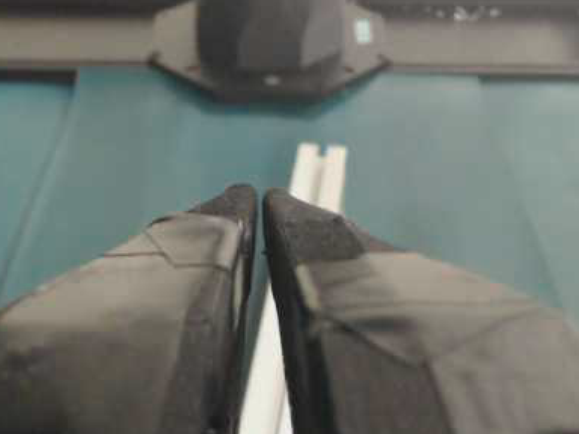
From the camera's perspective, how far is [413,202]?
0.709m

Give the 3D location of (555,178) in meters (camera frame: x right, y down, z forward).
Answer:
(0.205, -0.030, 0.742)

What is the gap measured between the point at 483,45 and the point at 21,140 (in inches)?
18.11

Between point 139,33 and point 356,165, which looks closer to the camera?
point 356,165

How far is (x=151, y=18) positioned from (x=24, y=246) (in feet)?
1.382

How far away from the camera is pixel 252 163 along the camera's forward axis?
753 millimetres

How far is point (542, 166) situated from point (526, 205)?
0.202ft

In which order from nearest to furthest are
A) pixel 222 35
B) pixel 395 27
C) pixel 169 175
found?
pixel 169 175
pixel 222 35
pixel 395 27

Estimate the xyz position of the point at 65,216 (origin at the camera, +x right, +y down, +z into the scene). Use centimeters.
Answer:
(-16.1, -0.1, 68.9)

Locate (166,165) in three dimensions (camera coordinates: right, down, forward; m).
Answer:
(-0.096, -0.041, 0.749)

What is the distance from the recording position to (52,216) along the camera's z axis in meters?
0.689

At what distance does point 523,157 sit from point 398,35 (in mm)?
258

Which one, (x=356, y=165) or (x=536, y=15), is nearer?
(x=356, y=165)

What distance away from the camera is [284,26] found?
0.833 meters

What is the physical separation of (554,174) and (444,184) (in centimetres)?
9.1

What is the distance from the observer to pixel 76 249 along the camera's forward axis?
2.153 ft

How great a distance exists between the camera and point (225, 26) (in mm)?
842

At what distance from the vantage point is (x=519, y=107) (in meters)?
0.841

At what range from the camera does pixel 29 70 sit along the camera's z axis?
2.886 feet

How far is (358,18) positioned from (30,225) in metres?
0.441

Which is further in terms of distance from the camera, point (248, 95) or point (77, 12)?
point (77, 12)

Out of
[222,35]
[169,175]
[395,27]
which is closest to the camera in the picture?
[169,175]

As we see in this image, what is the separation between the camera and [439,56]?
930mm
